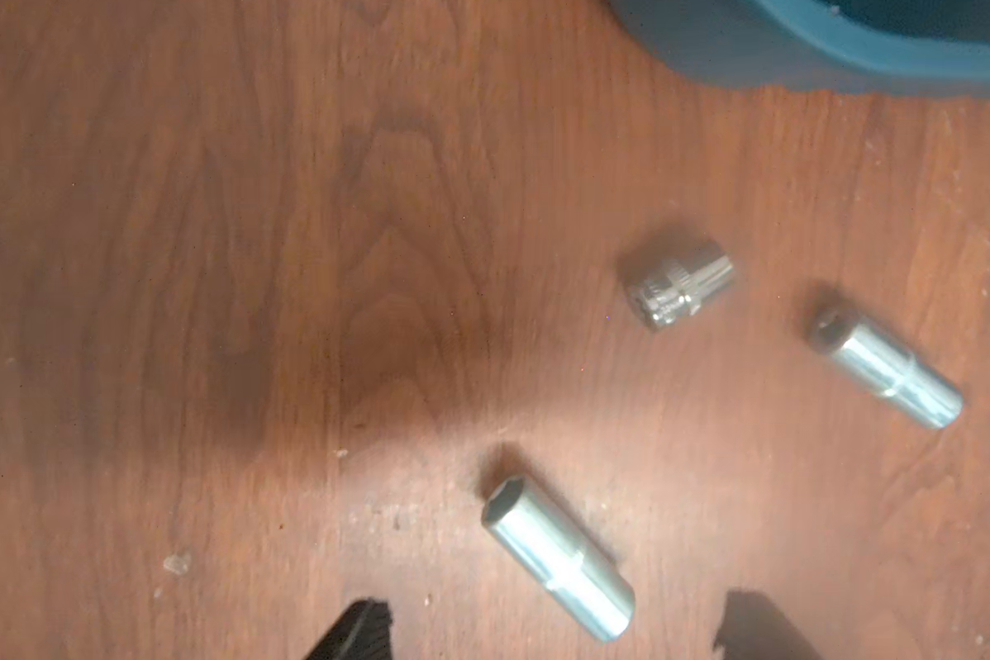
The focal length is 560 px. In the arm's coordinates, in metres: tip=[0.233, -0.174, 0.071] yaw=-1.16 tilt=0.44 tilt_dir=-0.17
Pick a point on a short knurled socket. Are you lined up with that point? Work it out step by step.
Short knurled socket: pixel (682, 282)
Where the gripper would land: (515, 474)
Offset right in the image ~ 0.044 m
Offset up in the image ~ 0.048 m
Image right, in the arm's axes = (cos(yaw), sin(yaw)) = (cos(-1.16), sin(-1.16)) = (0.399, -0.917)
Image up, in the arm's axes = (-sin(yaw), cos(yaw)) = (0.917, 0.399)
Move = offset right * image right + offset up * image up = 0.044 * (0.399, -0.917) + 0.048 * (0.917, 0.399) = (0.062, -0.021) m
New position = tip + move = (0.233, -0.174) + (0.062, -0.021) = (0.295, -0.195) m
Length of the move = sqrt(0.062**2 + (-0.021)**2) = 0.065 m
Lined up (within 0.02 m)? 0.065 >= 0.02, so no
